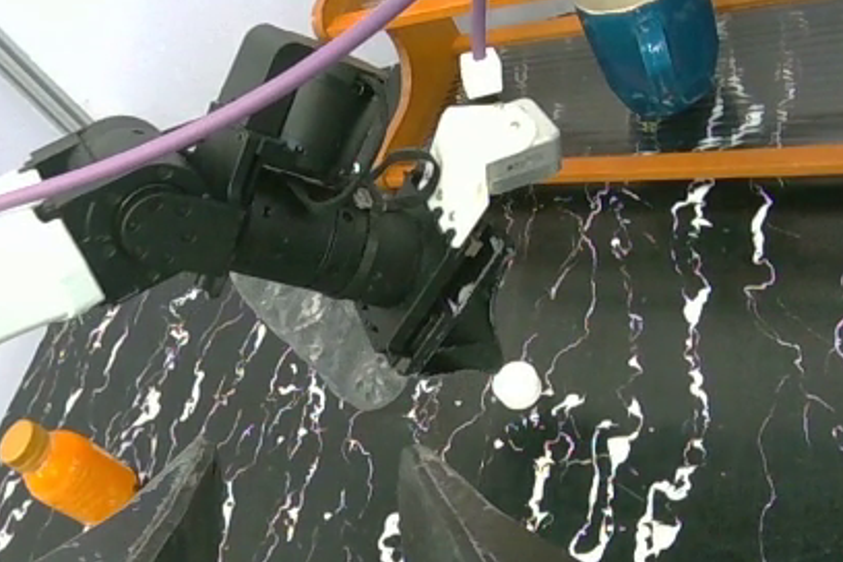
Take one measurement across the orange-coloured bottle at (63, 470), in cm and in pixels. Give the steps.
True size ≈ 6.2 cm
Opposite edges: (43, 500), (87, 438)
Apparent size = sqrt((87 - 43)^2 + (500 - 438)^2) = 76 px
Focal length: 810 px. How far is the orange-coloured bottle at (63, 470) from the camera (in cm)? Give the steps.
Depth = focal length * true size / apparent size = 810 * 6.2 / 76 = 66.1 cm
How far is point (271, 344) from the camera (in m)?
0.73
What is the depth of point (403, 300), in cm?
44.3
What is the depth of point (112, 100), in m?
1.04
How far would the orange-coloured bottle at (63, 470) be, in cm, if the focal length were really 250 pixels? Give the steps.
Depth = focal length * true size / apparent size = 250 * 6.2 / 76 = 20.4 cm
